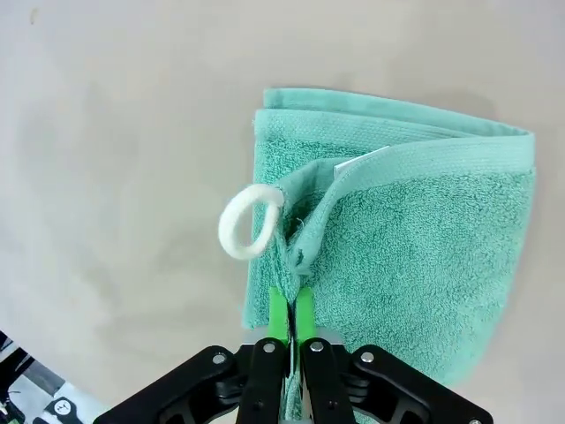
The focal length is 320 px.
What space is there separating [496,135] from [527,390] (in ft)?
0.826

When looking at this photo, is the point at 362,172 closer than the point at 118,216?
Yes

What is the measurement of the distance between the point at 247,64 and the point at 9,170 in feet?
1.030

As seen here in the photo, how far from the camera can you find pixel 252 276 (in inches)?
8.71

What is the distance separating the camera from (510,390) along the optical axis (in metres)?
0.216

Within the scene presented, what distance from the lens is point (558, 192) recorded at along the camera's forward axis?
0.164 meters

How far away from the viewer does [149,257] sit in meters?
0.252

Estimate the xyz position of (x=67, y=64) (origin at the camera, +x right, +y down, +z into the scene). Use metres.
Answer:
(-0.194, -0.137, 0.217)

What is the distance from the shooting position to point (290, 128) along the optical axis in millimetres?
183

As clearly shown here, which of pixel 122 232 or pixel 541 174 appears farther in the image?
pixel 122 232

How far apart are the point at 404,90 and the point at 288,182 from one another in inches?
3.57

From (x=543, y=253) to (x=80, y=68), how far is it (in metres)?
0.398

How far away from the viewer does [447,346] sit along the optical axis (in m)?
0.194

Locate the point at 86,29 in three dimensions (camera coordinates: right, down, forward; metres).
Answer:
(-0.169, -0.161, 0.204)

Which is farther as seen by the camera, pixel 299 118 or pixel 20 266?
pixel 20 266

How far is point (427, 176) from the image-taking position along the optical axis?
0.167m

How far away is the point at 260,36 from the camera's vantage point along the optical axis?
182mm
